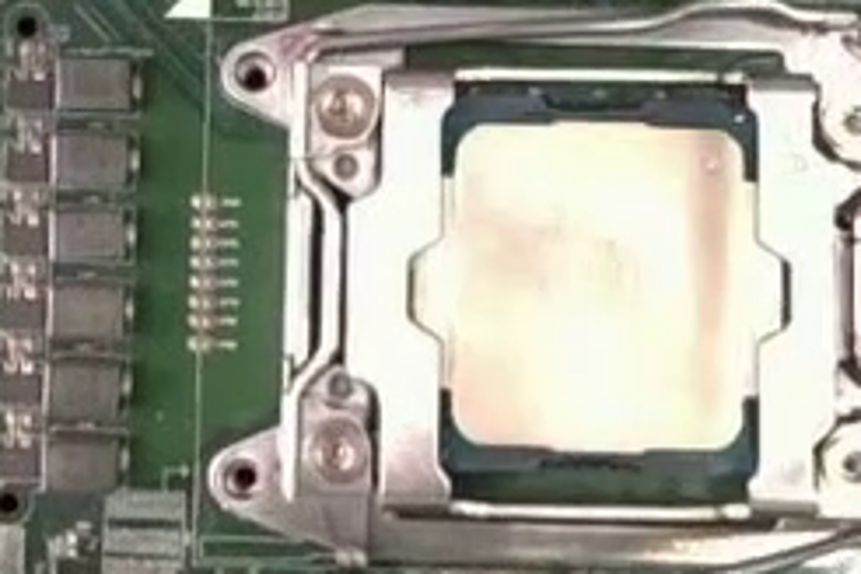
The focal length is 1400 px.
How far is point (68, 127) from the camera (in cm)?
19.2
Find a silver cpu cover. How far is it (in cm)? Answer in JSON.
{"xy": [593, 236], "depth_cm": 18.4}
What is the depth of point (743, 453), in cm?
18.5
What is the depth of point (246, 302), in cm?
19.2
